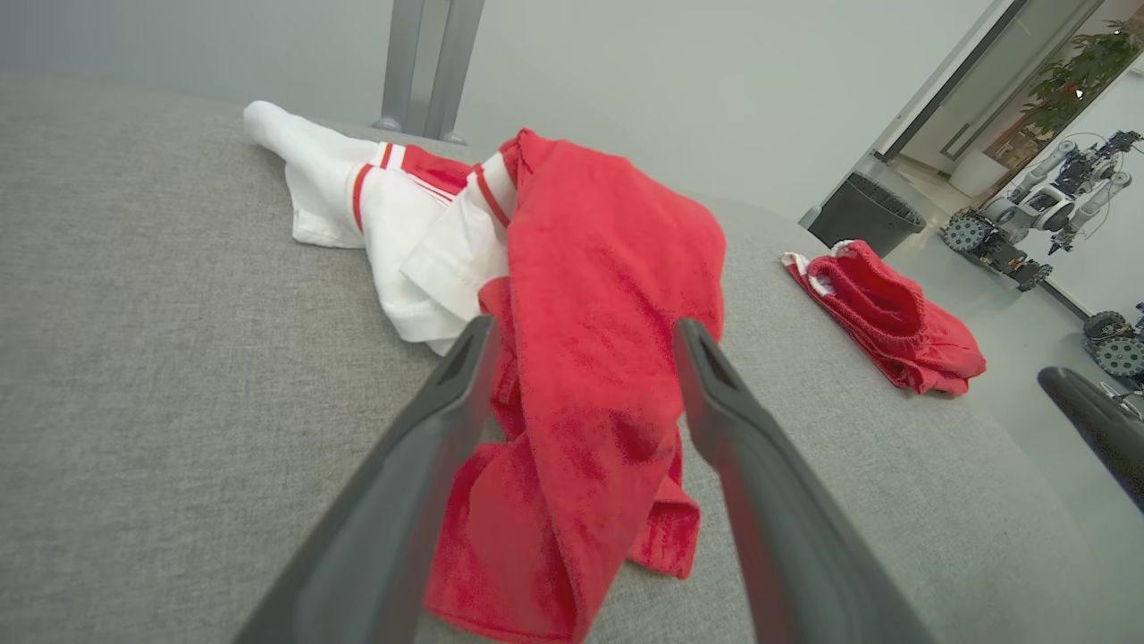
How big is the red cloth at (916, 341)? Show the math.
Actual size ≈ 17.3 cm
Endpoints: (829, 254), (965, 391)
Apparent size = √((965 - 829)² + (391 - 254)²) = 193 px
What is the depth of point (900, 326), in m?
0.344
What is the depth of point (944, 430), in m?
0.328
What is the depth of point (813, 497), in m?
0.061
